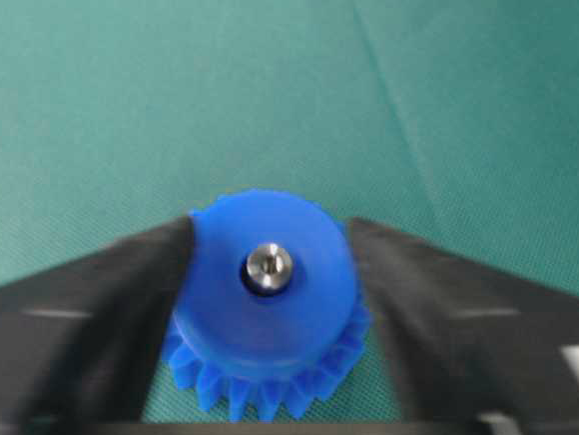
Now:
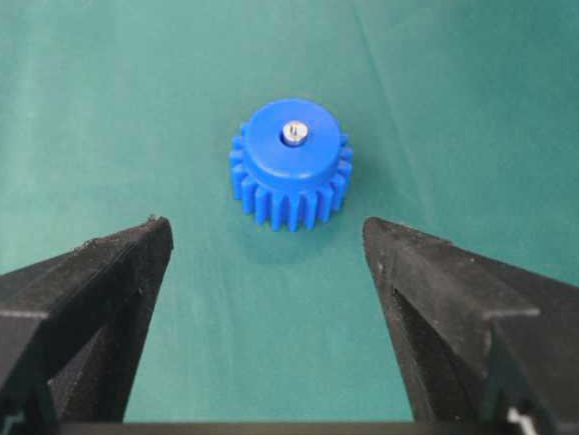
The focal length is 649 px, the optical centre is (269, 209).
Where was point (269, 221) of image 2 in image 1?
[225, 403]
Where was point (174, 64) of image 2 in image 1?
[62, 103]
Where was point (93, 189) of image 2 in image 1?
out of view
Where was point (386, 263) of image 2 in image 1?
on the gripper
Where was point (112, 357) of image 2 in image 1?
on the gripper
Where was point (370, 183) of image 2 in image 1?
hidden
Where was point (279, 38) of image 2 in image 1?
[236, 55]
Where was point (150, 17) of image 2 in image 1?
[24, 20]
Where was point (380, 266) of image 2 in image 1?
on the gripper
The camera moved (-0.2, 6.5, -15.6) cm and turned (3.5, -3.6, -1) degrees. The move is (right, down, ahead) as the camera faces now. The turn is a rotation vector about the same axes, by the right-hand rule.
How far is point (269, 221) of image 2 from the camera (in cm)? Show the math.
Same point in image 1: (225, 403)
Lens distortion: small
Without the rotation = (225, 403) rotated by (-3.5, 3.6, 1) degrees = (262, 446)
Disparity in y = 446 - 221 = 225 px
Pixels from centre = 446 - 209 = 237 px
Depth = (focal length * move down - pixels from centre * move ahead) / disparity = (649 * 6.5 - 237 * (-15.6)) / 225 = (4218.5 - (-3697.2)) / 225 = 7915.7 / 225 = 35.2 cm
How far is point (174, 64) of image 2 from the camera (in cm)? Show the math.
Same point in image 1: (62, 103)
Lens distortion: small
Without the rotation = (62, 103) rotated by (-3.5, 3.6, 1) degrees = (109, 142)
Disparity in y = 142 - 64 = 78 px
Pixels from centre = 142 - 209 = -67 px
Depth = (focal length * move down - pixels from centre * move ahead) / disparity = (649 * 6.5 - (-67) * (-15.6)) / 78 = (4218.5 - 1045.2) / 78 = 3173.3 / 78 = 40.7 cm
